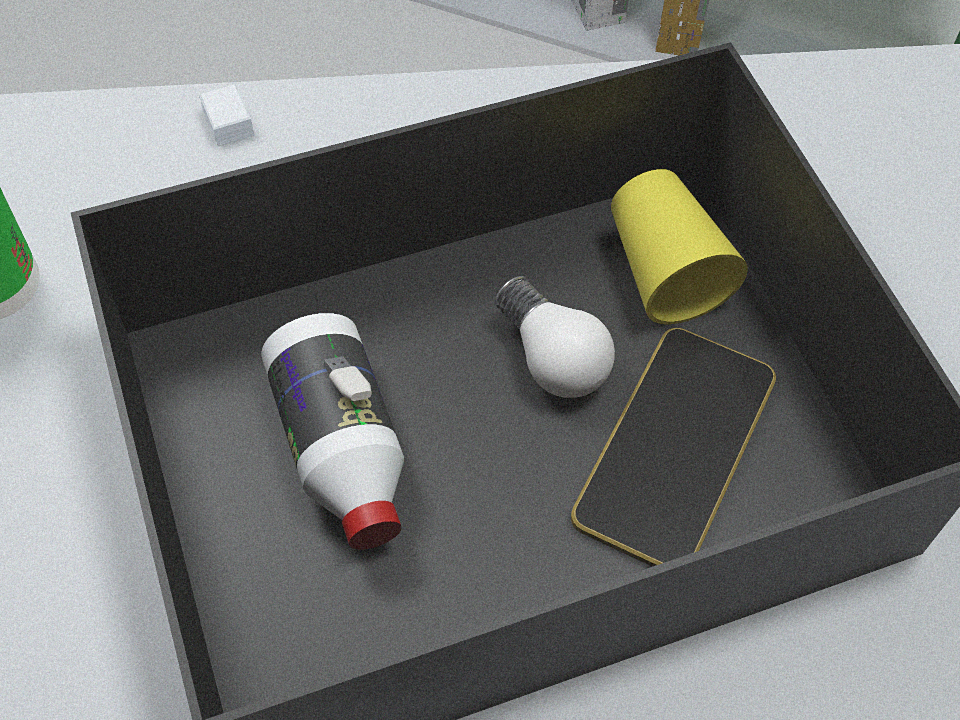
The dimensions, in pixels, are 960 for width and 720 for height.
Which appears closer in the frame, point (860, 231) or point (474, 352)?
point (474, 352)

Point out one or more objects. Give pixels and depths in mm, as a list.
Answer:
- block (226, 115): 860 mm
- phone (674, 449): 737 mm

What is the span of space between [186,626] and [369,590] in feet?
0.416

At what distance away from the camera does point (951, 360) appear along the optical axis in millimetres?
786

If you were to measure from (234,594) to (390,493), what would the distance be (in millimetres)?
103

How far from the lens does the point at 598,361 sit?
0.729 metres

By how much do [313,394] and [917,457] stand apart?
13.08 inches

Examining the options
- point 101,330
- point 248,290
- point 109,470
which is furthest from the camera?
point 248,290

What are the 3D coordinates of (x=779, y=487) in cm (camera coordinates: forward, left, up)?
(73.4, -17.5, -7.5)

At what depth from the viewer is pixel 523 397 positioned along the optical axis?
764mm

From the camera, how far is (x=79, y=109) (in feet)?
2.909

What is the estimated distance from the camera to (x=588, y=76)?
91.0 centimetres

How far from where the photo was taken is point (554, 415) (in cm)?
75.8

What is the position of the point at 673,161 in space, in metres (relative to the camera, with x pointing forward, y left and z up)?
(0.837, -0.129, 0.132)

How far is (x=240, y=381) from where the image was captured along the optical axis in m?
0.767

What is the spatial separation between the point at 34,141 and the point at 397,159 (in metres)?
0.294

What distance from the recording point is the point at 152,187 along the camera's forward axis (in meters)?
0.850

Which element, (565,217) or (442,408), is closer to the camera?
(442,408)
